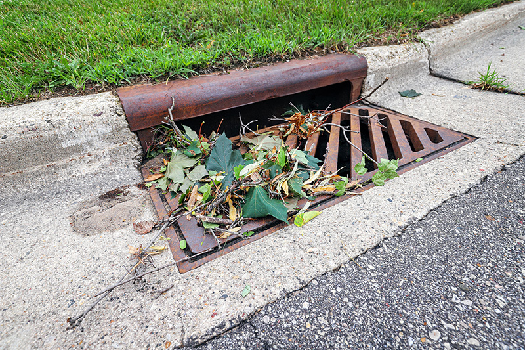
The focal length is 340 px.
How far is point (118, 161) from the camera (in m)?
0.793
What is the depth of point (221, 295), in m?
0.530
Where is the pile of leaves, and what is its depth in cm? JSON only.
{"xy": [252, 175], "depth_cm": 69.9}
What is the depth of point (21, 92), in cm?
77.0
